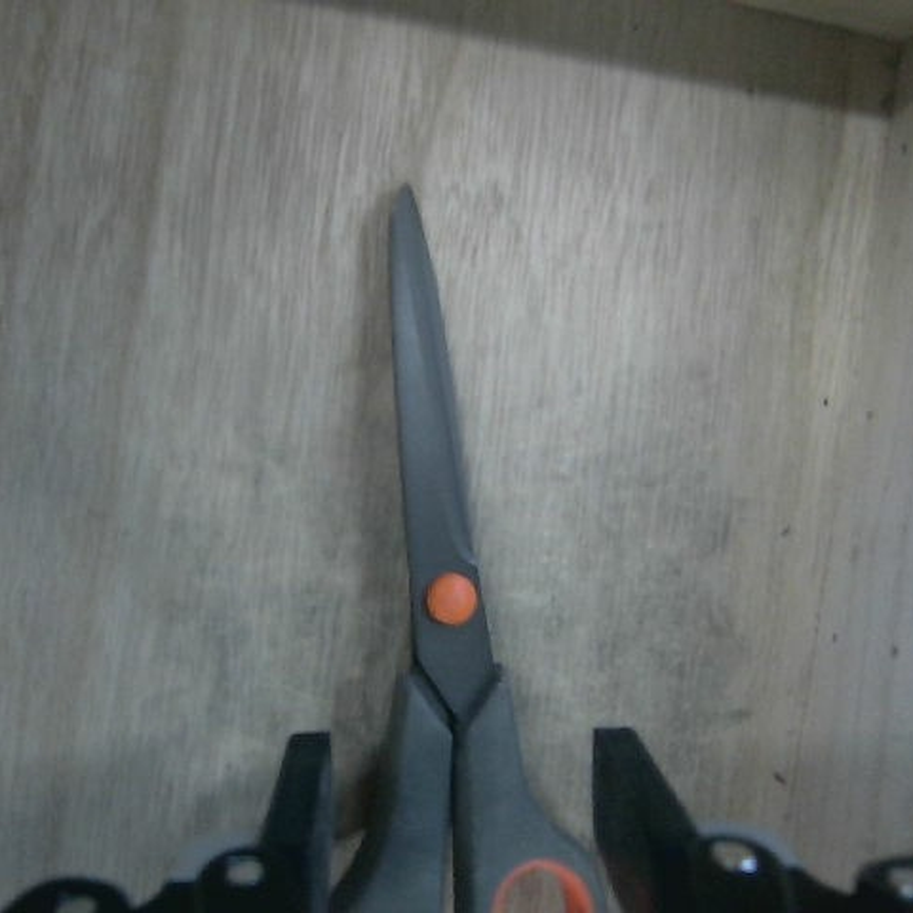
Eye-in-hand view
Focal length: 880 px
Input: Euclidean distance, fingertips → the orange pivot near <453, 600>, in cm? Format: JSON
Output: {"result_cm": 3.3}
